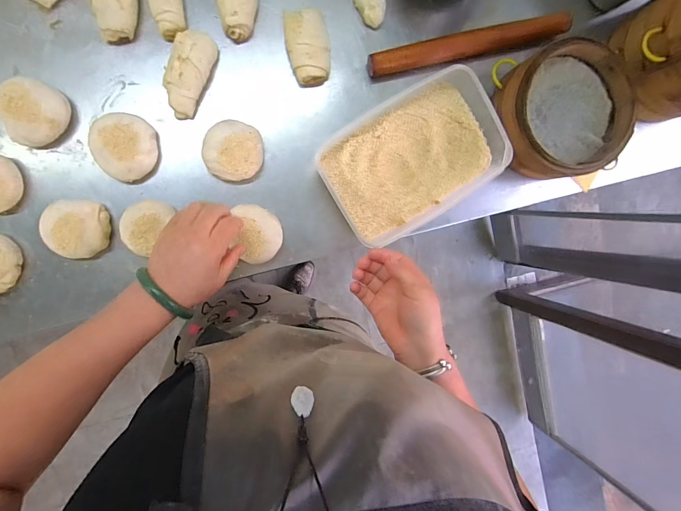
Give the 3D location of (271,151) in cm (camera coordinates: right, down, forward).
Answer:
(-9.5, -14.2, 47.5)

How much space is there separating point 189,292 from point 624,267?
1.15 meters

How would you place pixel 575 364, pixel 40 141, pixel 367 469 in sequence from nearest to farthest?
1. pixel 367 469
2. pixel 40 141
3. pixel 575 364

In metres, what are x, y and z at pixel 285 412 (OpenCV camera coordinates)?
(-0.036, 0.102, 0.229)

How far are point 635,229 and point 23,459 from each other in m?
1.94

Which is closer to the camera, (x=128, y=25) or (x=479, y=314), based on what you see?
(x=128, y=25)

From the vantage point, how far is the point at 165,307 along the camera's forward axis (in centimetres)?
35.2

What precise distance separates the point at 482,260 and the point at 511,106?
98.0 centimetres

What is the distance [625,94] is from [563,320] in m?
0.88

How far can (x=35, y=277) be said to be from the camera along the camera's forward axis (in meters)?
0.44

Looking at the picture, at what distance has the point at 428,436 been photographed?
241 millimetres

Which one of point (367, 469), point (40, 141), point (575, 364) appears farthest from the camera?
point (575, 364)

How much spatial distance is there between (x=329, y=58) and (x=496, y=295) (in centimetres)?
118.9

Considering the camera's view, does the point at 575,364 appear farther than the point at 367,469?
Yes

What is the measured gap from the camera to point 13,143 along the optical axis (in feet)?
1.36

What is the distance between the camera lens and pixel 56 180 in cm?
43.0

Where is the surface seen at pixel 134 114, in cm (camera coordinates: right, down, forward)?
(-25.9, -17.7, 42.7)

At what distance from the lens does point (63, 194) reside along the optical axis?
0.43m

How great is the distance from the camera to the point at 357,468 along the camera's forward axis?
20.0 cm

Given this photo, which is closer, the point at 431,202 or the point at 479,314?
the point at 431,202

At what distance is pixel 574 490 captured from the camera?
4.942ft

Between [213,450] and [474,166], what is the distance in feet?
1.46

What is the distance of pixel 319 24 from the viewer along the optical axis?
44.4 centimetres
